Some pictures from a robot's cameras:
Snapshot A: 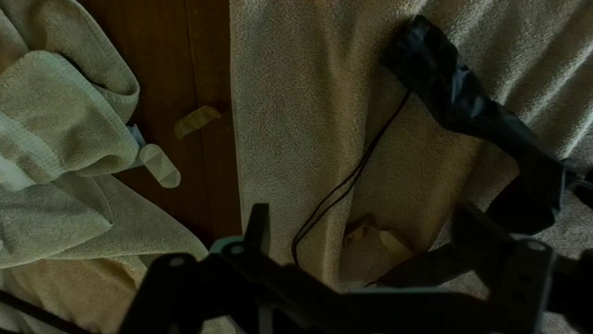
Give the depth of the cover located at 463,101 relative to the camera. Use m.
0.348
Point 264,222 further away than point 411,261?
No
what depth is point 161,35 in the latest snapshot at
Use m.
0.434
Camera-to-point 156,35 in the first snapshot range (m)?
0.435
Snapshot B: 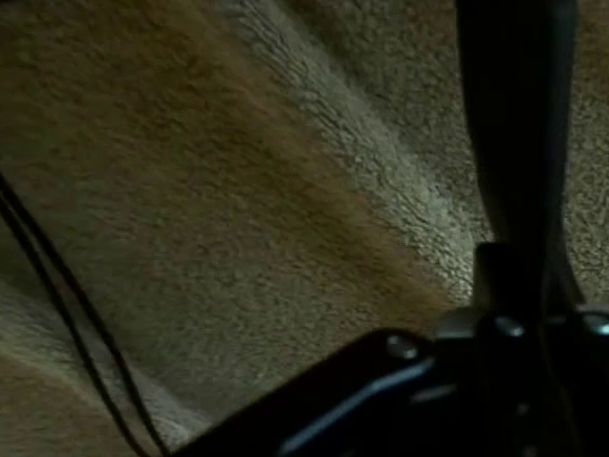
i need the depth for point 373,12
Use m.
0.259
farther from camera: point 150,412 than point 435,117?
Yes
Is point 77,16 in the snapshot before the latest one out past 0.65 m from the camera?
No
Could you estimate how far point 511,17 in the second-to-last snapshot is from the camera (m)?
0.376
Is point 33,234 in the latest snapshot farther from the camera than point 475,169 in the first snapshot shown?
No
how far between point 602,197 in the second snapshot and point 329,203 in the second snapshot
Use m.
0.110
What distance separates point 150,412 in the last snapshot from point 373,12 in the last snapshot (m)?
0.199
